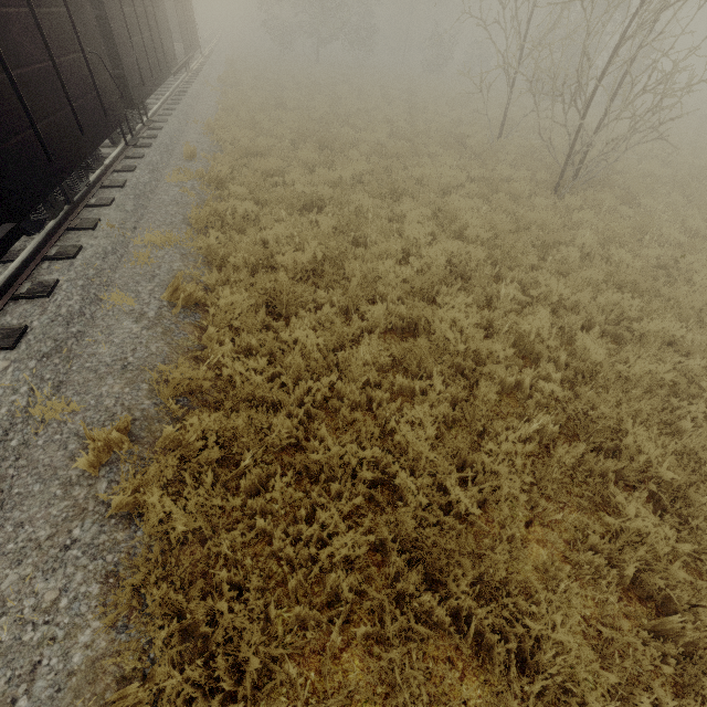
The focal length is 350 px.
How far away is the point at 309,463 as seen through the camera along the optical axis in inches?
150

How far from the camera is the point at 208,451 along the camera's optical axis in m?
3.56

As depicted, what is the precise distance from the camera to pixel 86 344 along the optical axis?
4.36m

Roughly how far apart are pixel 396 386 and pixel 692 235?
9.14 meters

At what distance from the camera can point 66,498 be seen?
3.01 m

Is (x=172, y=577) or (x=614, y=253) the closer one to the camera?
(x=172, y=577)

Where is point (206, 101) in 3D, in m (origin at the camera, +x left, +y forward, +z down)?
(6.63, 15.90, -11.35)

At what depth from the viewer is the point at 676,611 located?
2975 millimetres

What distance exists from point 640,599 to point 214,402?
186 inches

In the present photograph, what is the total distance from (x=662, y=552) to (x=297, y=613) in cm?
304

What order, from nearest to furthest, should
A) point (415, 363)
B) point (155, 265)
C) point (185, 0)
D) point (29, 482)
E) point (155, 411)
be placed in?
point (29, 482) < point (155, 411) < point (415, 363) < point (155, 265) < point (185, 0)

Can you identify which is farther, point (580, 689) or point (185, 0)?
point (185, 0)

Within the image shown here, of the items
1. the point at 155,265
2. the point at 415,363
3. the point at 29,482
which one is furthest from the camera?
the point at 155,265

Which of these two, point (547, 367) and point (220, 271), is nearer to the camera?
point (547, 367)

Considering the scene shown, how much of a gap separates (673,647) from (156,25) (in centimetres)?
1709

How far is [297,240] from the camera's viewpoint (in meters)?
6.93

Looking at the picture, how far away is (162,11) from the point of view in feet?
39.1

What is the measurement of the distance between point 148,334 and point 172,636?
3.32m

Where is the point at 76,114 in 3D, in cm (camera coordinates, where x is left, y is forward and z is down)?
(410, 523, -354)

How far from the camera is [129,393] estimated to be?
386cm

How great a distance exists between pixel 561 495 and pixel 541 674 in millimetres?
1594

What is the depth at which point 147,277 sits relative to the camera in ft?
18.0
